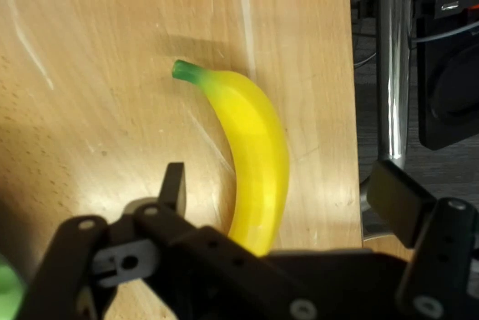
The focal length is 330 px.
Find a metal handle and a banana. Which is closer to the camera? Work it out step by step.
Metal handle: pixel (394, 82), depth ≈ 28.8 cm
Banana: pixel (258, 155), depth ≈ 22.1 cm
Depths: 22.1 < 28.8
Closer to the camera: banana
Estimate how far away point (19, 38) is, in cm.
18.4
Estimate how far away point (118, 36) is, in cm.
19.2
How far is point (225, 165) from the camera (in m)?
0.238
